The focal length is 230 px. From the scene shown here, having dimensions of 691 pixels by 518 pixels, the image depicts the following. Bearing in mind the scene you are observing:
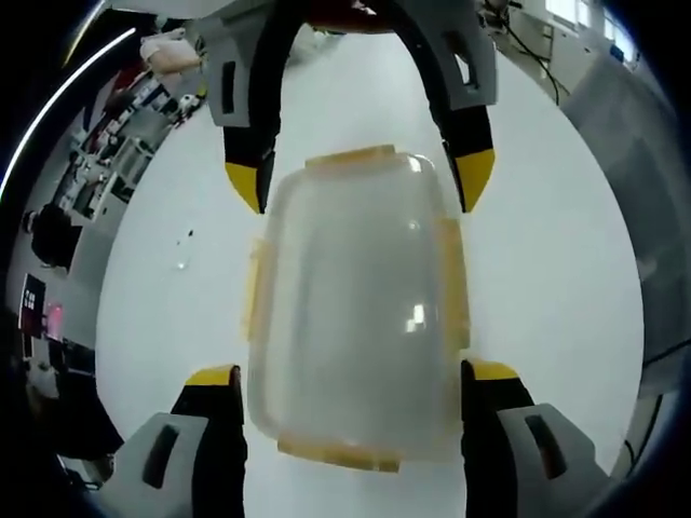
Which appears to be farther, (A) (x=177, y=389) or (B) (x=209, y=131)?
(B) (x=209, y=131)

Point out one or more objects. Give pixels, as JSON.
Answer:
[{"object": "white table", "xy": [561, 270]}]

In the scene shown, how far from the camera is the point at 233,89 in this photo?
72mm

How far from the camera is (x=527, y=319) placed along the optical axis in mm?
135

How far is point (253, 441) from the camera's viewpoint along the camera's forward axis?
0.154 metres

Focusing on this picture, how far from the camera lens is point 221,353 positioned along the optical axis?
195 mm

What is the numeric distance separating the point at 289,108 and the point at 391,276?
1.127 feet

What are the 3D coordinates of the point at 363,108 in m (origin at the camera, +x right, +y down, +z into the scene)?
(0.017, -0.211, 0.270)

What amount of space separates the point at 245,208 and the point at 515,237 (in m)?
0.290

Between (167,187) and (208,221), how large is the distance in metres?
0.271

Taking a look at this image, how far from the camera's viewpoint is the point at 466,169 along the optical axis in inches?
3.80

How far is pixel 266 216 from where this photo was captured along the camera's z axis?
23.9 centimetres

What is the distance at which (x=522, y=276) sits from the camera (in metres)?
0.148

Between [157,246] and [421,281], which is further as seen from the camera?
[157,246]

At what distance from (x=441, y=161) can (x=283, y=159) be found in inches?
7.60

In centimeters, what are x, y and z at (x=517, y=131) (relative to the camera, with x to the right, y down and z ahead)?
(20.6, -16.0, 19.4)

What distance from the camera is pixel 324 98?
1.010 ft

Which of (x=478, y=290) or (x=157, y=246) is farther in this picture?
(x=157, y=246)
